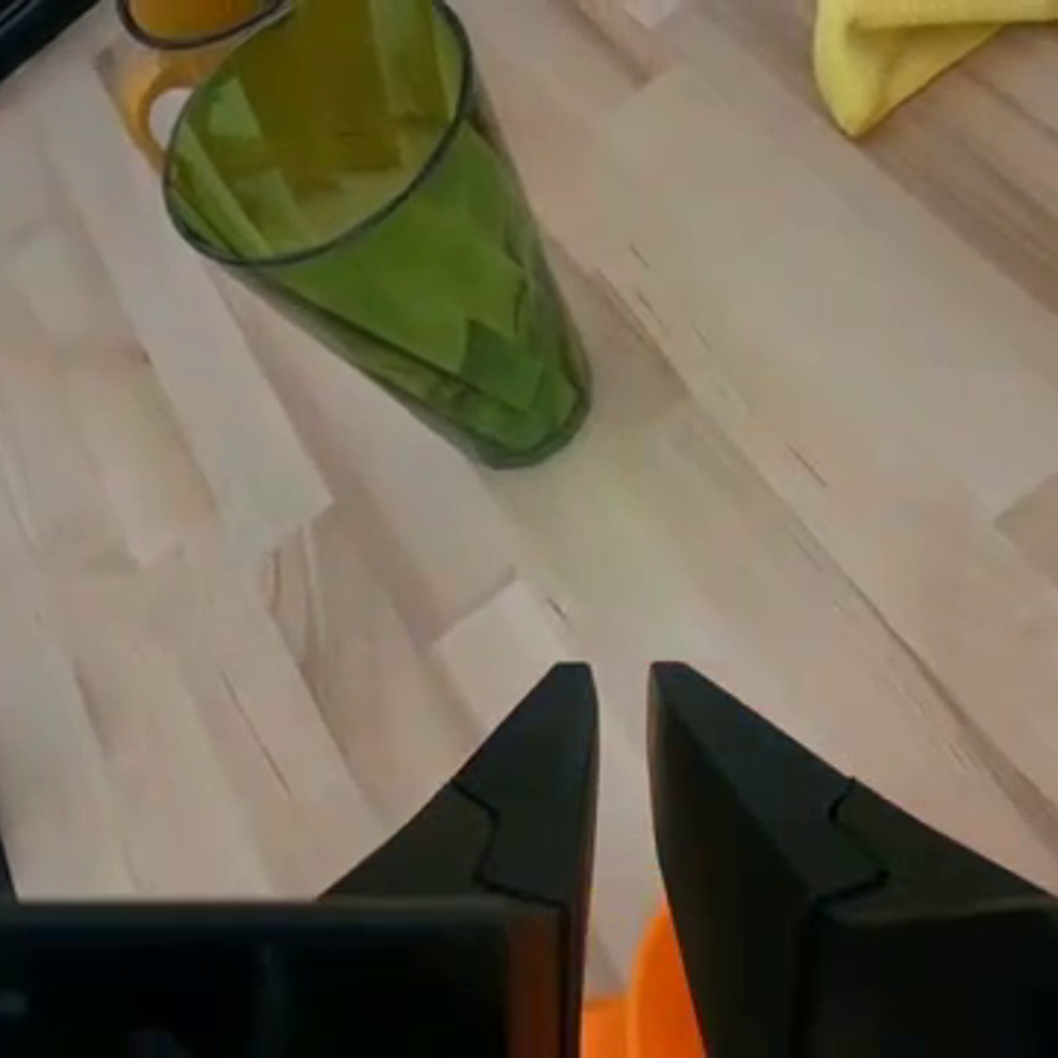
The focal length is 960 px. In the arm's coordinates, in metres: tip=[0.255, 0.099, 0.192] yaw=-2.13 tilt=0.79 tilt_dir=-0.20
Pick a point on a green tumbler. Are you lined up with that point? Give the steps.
Green tumbler: at (345, 189)
Spot straight below the gripper: (804, 825)
Gap right in the picture ≈ -0.113 m
Gap up in the picture ≈ 0.188 m
Picture right, in the arm's axes = (cos(yaw), sin(yaw)) = (cos(-2.13), sin(-2.13)) = (-0.531, -0.848)
Picture up, in the arm's axes = (-sin(yaw), cos(yaw)) = (0.848, -0.531)
Move = gap right * picture right + gap up * picture up = -0.113 * (-0.531, -0.848) + 0.188 * (0.848, -0.531) = (0.219, -0.004) m
Goal = tip + move = (0.255, 0.099) + (0.219, -0.004) = (0.474, 0.095) m
Length of the move = sqrt(0.219^2 + (-0.004)^2) = 0.219 m
Lined up (within 0.02 m)? 0.219 >= 0.02, so no
